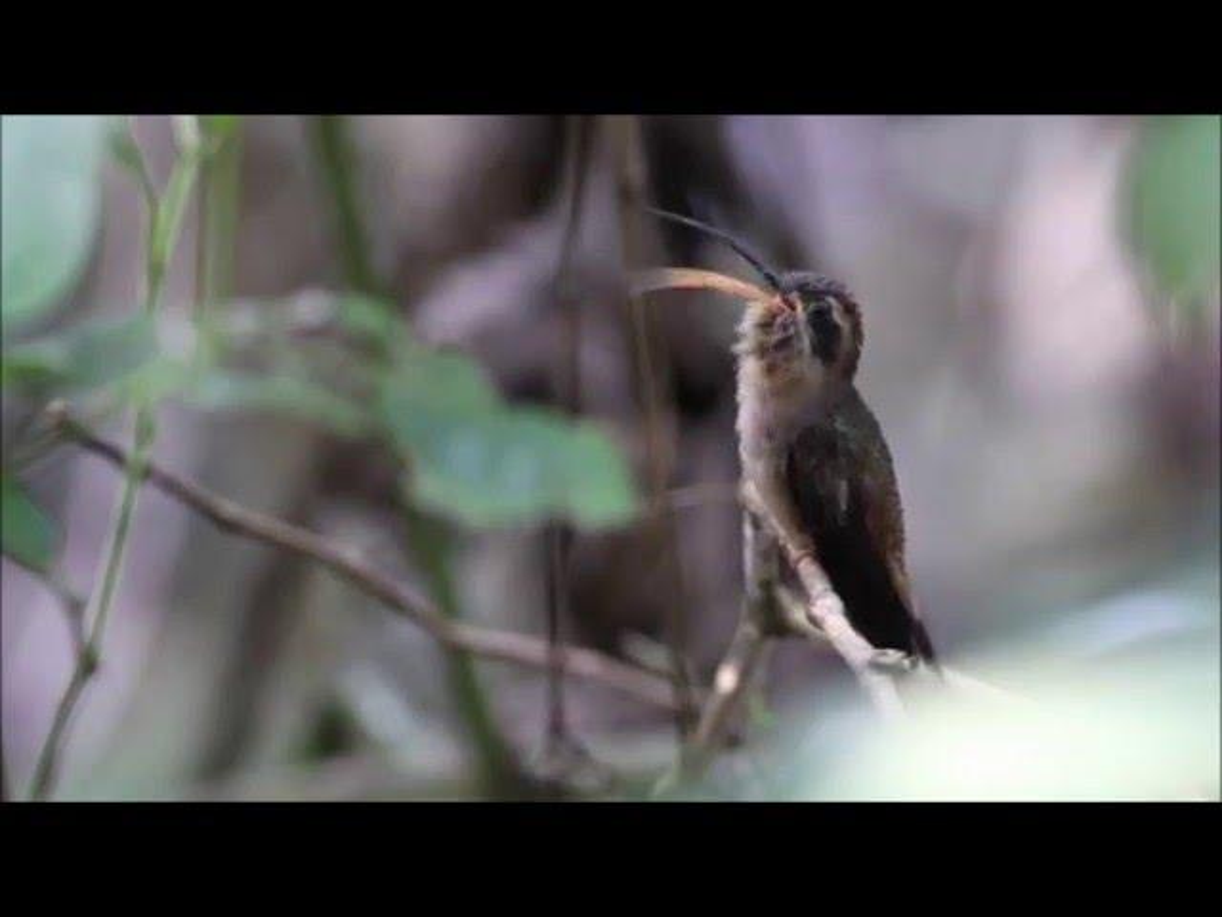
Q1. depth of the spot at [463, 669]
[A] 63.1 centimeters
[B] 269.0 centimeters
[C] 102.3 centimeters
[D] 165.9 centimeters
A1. [C] 102.3 centimeters

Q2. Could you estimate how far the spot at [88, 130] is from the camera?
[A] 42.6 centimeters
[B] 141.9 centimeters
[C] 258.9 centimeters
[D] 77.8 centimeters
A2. [D] 77.8 centimeters

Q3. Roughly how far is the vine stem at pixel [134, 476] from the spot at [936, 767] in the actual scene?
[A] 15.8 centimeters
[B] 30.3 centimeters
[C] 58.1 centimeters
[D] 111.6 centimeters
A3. [B] 30.3 centimeters

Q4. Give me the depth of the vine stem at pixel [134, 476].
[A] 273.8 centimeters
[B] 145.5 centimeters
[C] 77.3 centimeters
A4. [C] 77.3 centimeters

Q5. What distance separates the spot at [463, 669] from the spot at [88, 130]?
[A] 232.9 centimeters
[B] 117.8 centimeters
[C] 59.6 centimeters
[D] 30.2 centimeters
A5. [D] 30.2 centimeters

